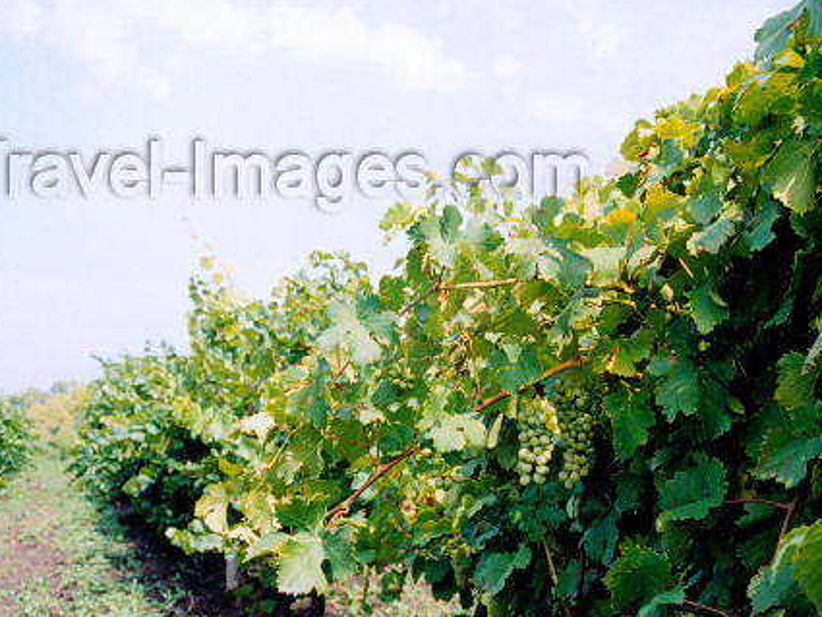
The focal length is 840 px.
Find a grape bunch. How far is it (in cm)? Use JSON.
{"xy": [577, 428], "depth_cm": 112.0}
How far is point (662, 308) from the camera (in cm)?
99.5
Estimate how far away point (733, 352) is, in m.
0.95
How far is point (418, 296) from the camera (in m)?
1.04
